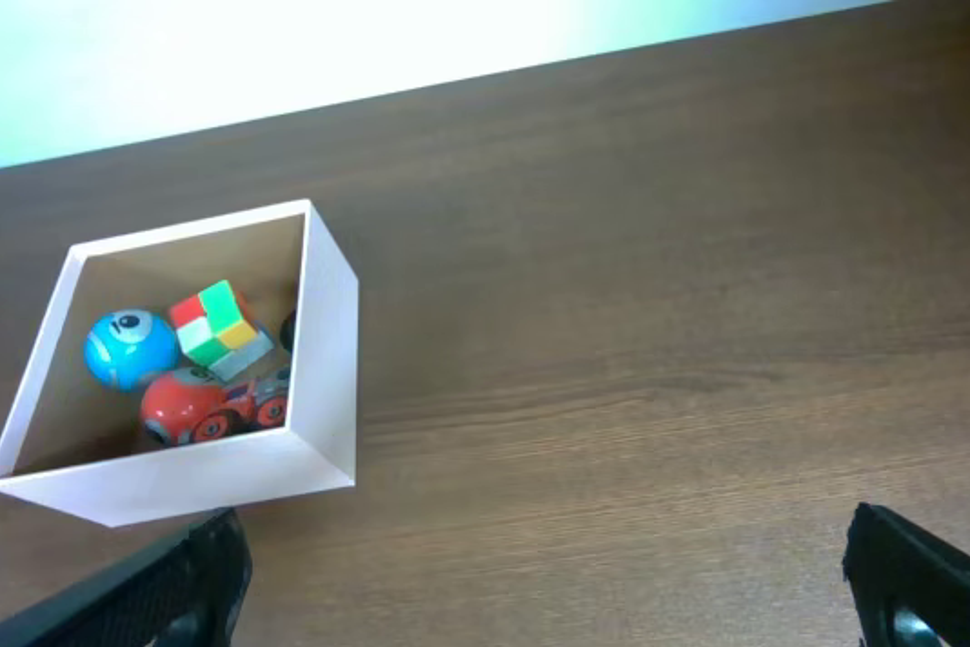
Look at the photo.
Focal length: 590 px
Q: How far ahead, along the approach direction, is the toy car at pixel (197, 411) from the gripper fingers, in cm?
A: 28 cm
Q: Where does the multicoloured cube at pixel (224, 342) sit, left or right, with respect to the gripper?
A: Left
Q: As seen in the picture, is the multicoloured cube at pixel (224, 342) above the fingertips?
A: Yes
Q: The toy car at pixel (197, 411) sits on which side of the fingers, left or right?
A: Left
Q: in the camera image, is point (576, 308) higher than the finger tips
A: Yes
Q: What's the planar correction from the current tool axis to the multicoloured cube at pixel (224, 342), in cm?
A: Left by 24 cm and down by 13 cm
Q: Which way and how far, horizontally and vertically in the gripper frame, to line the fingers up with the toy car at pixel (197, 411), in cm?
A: Left by 24 cm and down by 16 cm
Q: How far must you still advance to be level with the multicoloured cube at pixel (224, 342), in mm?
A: 333 mm
